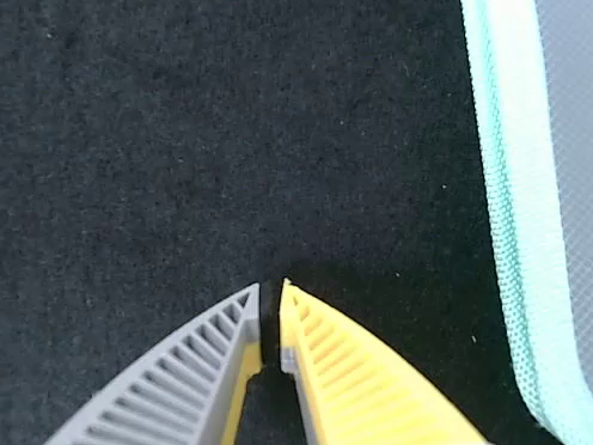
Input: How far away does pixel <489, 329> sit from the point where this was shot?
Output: Roughly 14.0 centimetres.
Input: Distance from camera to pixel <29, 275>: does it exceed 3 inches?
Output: Yes.
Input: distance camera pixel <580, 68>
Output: Roughly 14.4 centimetres.
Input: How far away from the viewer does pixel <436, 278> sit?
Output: Roughly 14.0 centimetres.
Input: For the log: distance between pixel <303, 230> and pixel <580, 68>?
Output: Roughly 8.5 centimetres.
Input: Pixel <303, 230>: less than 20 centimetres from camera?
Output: Yes.
